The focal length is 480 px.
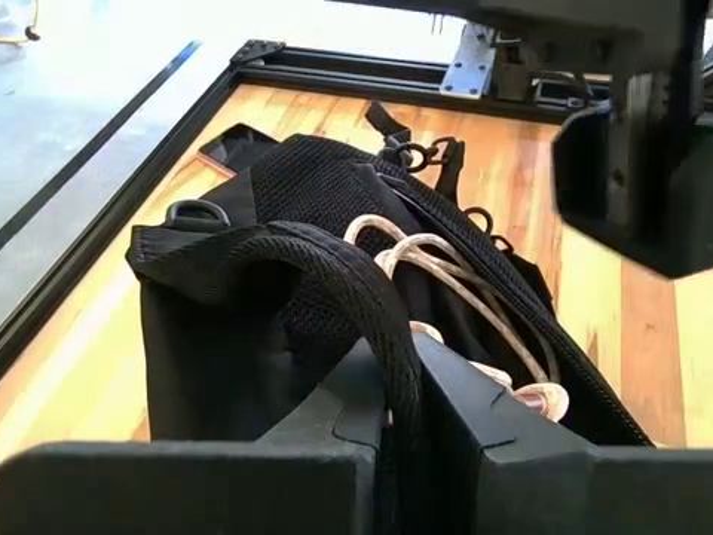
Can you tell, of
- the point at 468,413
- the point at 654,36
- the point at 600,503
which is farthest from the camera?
the point at 654,36

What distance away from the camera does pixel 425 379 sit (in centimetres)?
8.1

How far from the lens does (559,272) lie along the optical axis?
1.492 feet

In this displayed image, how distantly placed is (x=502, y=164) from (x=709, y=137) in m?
0.42

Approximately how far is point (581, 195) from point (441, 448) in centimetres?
15.8

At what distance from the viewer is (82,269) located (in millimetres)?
486

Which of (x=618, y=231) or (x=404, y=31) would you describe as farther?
(x=404, y=31)

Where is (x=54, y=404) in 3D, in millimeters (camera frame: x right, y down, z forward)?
(-255, 116, 399)

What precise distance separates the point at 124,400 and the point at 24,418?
0.08 metres

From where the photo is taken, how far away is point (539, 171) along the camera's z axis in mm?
543

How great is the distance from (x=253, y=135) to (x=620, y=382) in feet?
1.60

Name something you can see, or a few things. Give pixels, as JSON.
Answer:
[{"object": "black webbing strap", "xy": [334, 275]}]

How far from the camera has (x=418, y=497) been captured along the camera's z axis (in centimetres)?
8.0

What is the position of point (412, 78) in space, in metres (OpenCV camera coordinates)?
(0.076, -0.257, 0.655)

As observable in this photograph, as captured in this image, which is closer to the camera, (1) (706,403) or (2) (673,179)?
(2) (673,179)

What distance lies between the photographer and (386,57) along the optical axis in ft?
2.27

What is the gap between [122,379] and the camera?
0.41 m

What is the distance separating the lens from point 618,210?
7.00 inches
